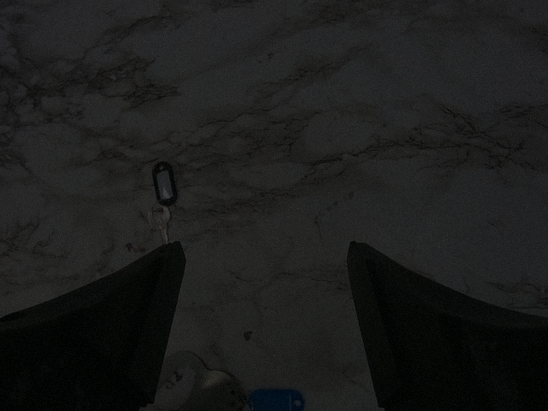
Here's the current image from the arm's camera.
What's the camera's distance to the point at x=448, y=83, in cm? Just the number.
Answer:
30.1
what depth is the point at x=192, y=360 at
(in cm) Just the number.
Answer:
31.2
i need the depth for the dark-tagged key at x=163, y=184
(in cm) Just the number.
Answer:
34.4
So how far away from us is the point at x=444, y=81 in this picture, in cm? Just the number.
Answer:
30.2
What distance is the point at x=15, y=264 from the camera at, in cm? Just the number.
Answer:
37.2
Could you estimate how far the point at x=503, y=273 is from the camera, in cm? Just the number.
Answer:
26.9
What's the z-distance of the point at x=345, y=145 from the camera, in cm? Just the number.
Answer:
31.3
